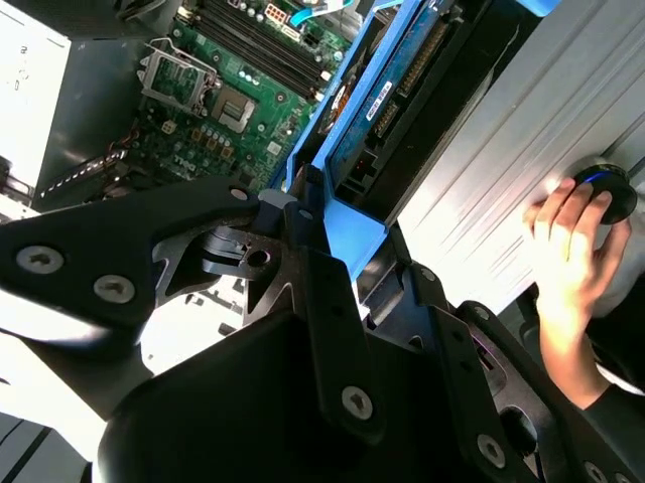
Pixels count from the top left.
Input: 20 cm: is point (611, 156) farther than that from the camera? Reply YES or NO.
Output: YES
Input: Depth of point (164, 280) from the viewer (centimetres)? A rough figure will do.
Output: Depth: 9 cm.
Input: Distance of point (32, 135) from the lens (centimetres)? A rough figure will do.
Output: Somewhere near 31 cm.
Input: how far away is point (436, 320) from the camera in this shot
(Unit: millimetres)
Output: 98 mm or so.
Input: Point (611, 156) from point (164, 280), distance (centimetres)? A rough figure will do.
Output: That's roughly 50 cm.
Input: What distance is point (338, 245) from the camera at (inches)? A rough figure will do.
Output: The camera is 6 in from point (338, 245).
